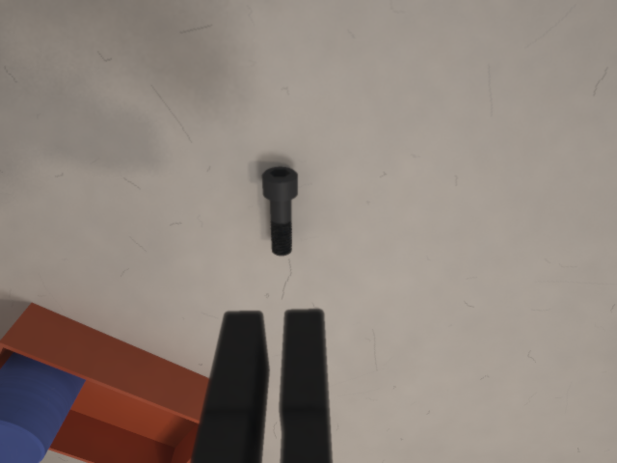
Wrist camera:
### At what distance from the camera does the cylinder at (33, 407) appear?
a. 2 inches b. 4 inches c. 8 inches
c. 8 inches

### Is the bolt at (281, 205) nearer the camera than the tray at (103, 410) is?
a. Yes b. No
a. Yes

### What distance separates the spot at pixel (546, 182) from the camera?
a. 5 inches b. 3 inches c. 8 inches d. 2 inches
c. 8 inches

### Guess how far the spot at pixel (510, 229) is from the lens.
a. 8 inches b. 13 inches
a. 8 inches

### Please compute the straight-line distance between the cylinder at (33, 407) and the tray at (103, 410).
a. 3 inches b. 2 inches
a. 3 inches

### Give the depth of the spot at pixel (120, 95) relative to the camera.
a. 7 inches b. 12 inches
a. 7 inches

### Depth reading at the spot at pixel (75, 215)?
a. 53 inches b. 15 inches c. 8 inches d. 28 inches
c. 8 inches

